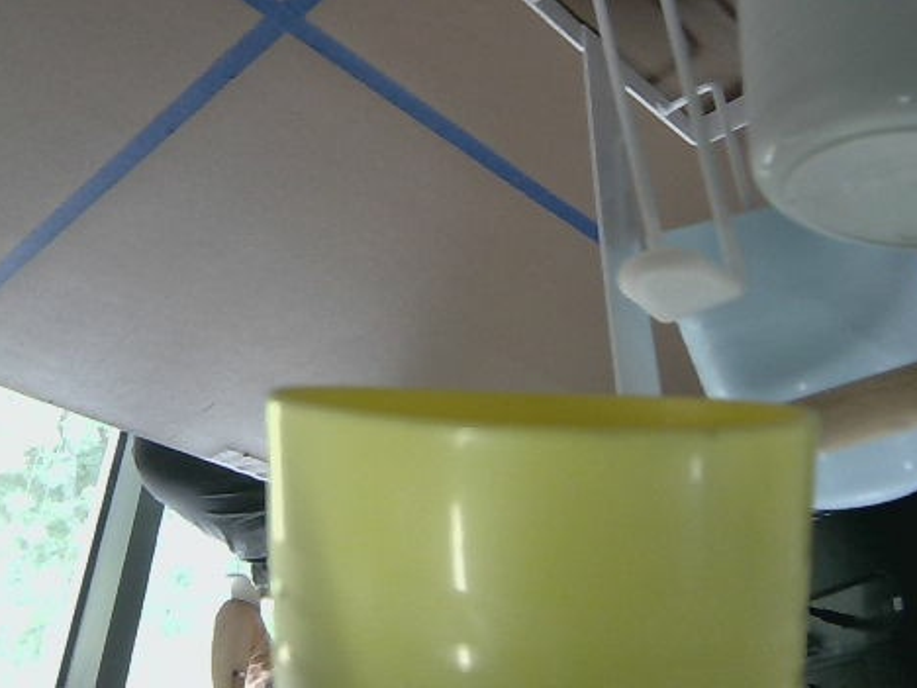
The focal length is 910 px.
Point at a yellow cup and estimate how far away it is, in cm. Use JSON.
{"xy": [467, 540], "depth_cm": 10.6}
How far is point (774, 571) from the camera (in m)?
0.117
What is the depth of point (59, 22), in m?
0.345
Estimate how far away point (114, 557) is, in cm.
199.7
